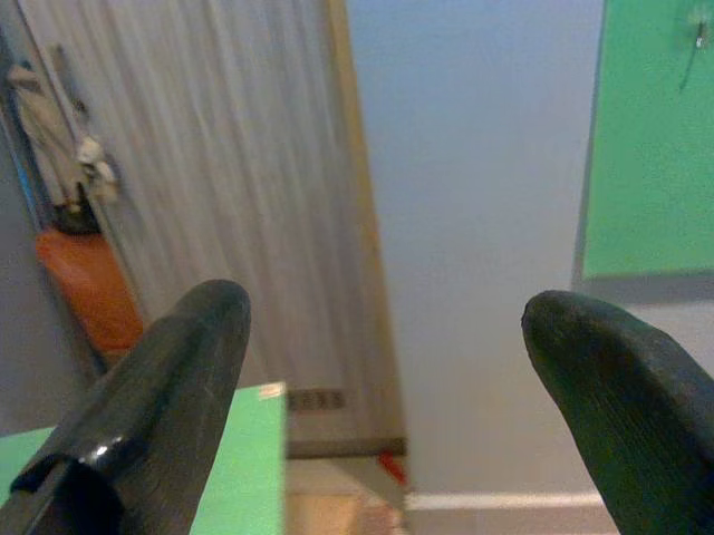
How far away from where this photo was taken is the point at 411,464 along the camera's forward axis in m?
0.848

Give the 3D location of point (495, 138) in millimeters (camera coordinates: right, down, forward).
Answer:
(173, -166, 576)

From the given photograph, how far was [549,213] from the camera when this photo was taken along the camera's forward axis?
61.1 cm

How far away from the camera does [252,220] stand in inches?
32.62

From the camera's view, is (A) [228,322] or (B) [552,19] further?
(B) [552,19]

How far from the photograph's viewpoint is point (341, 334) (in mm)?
913

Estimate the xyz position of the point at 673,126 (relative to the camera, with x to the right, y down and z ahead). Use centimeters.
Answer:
(37.0, -16.9, 53.3)

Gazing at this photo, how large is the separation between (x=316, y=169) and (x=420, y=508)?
2.167ft

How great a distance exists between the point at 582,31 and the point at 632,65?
67 mm

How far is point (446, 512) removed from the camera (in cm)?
86.0

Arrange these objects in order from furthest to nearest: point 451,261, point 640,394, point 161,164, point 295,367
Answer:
point 295,367, point 161,164, point 451,261, point 640,394

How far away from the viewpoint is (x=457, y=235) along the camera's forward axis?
642 mm

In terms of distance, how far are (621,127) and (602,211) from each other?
0.106 meters

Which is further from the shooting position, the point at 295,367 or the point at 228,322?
the point at 295,367

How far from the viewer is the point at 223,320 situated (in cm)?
8.4

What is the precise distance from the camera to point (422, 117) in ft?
1.892

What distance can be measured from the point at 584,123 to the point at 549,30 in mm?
117

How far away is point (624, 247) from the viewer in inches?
23.97

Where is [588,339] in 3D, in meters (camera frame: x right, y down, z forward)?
(0.040, 0.012, 0.079)

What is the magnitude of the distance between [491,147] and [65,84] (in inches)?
27.11

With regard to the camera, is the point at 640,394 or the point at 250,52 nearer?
the point at 640,394

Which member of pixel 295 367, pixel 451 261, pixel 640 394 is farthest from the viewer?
pixel 295 367

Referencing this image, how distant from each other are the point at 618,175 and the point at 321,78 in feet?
1.484
